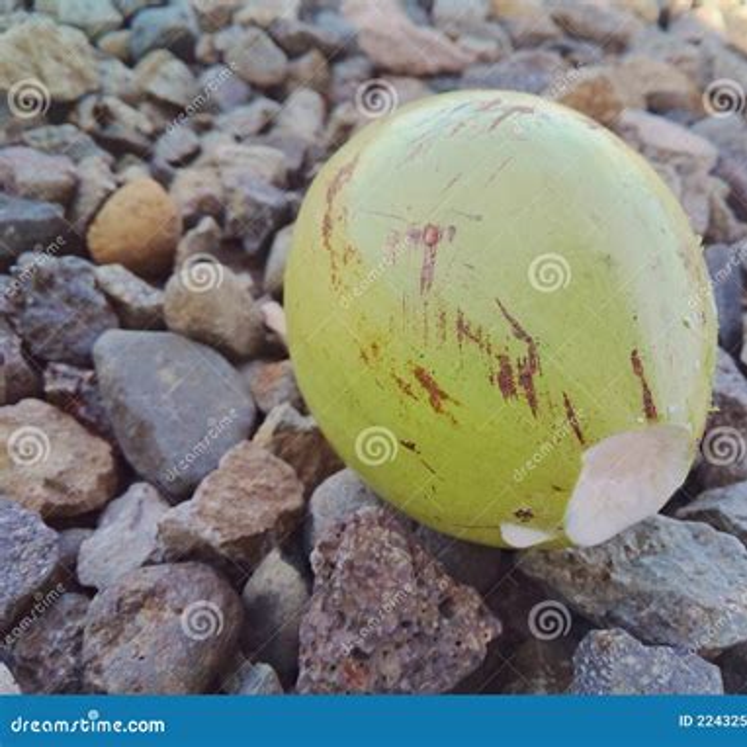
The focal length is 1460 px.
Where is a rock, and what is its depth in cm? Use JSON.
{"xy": [659, 585], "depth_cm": 60.9}
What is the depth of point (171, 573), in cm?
61.6
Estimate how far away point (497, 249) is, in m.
0.544
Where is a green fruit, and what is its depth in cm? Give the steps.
Pixel: (501, 319)
Endpoints: (384, 120), (626, 523)
Apparent size = √((626 − 384)² + (523 − 120)²) = 470 px
Physical size ≈ 17.9 cm
Distance from the camera = focal length × physical size / apparent size = 1460 × 17.9 / 470 = 55.6 cm
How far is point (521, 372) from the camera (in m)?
0.541
